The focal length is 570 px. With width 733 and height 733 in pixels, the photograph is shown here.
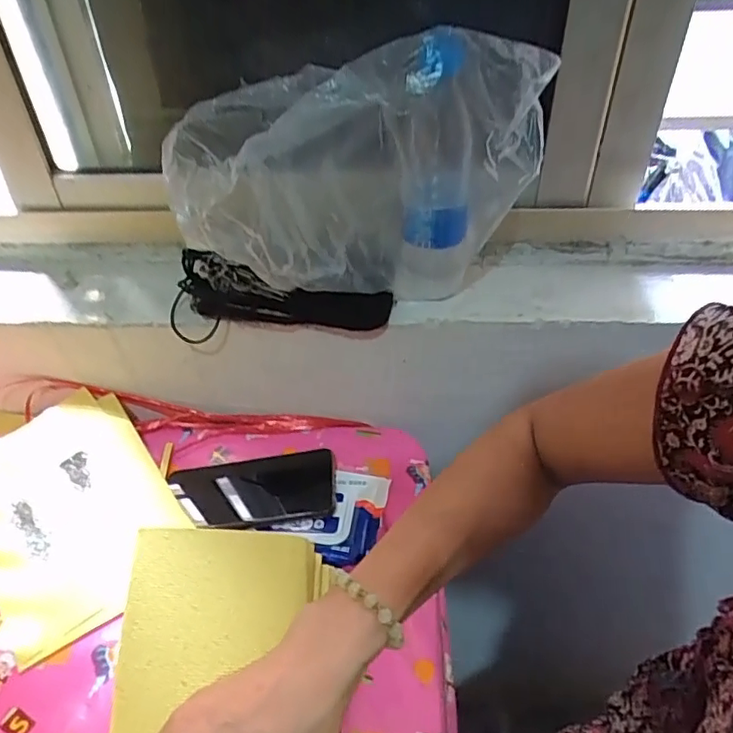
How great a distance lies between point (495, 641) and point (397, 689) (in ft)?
2.251

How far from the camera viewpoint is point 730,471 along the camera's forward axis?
0.905 feet

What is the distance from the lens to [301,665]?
29.4cm

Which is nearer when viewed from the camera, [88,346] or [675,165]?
[88,346]

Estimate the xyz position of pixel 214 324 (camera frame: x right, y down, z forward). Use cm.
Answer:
(-15.0, -4.1, 56.7)

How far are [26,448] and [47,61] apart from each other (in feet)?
1.266

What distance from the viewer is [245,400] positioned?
0.631m

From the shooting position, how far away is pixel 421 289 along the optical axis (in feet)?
1.857

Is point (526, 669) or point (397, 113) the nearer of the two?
point (397, 113)

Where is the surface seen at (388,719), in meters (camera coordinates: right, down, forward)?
(0.016, 0.256, 0.415)

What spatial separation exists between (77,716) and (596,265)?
0.611 m

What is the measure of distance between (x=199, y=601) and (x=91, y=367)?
1.122ft

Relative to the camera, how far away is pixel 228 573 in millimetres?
383

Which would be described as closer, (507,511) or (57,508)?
(507,511)

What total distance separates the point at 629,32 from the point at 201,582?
0.542 meters

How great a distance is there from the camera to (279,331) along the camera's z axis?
573 mm

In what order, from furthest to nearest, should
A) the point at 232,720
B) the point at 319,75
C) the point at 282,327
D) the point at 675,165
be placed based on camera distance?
1. the point at 675,165
2. the point at 282,327
3. the point at 319,75
4. the point at 232,720

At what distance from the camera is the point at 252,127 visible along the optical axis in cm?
48.0

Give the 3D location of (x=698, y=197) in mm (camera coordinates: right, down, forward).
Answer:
(796, -405, 1373)

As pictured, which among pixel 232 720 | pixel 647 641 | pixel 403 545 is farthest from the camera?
pixel 647 641

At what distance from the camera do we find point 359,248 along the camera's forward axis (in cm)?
52.7

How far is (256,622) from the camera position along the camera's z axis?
373mm

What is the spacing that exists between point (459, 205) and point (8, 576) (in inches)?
20.36
